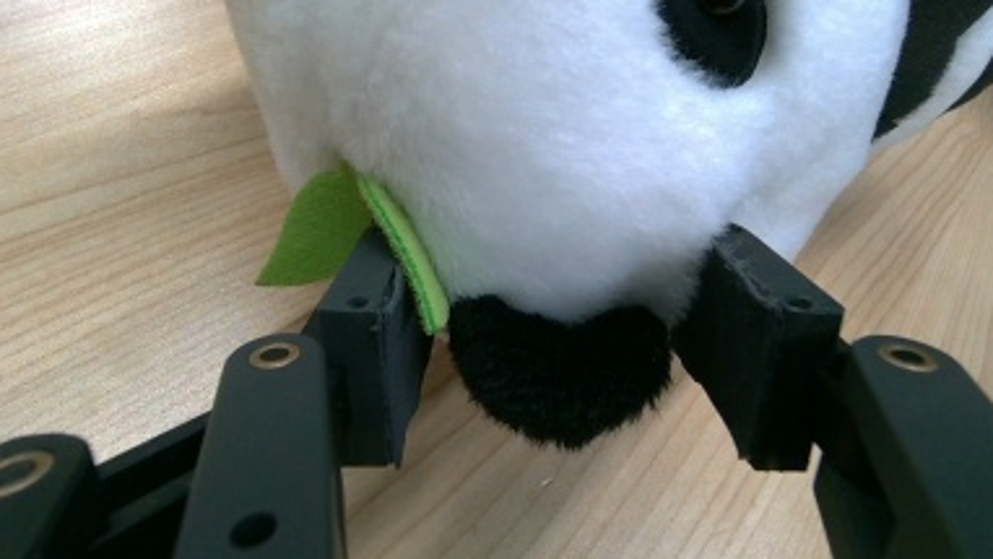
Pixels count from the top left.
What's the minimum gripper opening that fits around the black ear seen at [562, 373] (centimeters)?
1.9 centimeters
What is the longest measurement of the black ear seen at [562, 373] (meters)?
0.032 meters
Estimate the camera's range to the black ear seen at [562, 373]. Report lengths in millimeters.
92 millimeters
